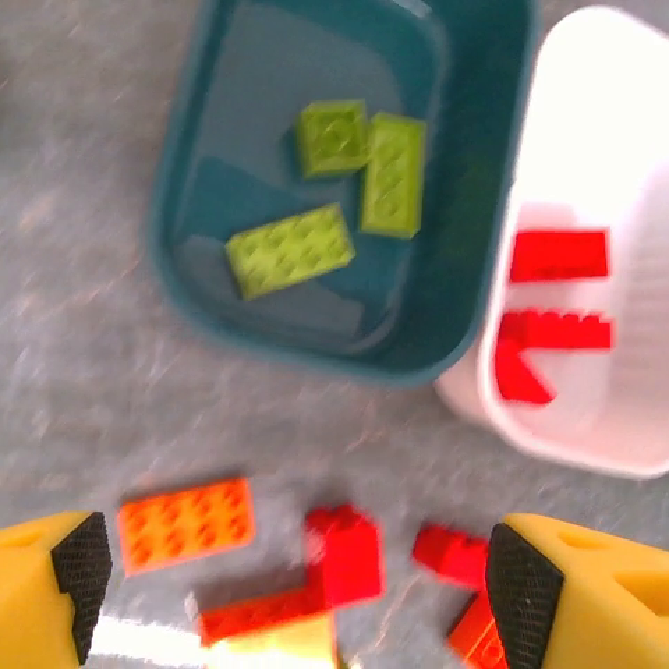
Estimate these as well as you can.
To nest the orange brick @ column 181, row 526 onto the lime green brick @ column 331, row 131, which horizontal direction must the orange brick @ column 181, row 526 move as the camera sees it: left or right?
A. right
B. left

A.

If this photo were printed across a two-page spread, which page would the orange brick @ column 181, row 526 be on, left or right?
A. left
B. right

A.

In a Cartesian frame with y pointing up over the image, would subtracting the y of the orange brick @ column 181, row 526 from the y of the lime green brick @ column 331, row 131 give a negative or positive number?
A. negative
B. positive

B.

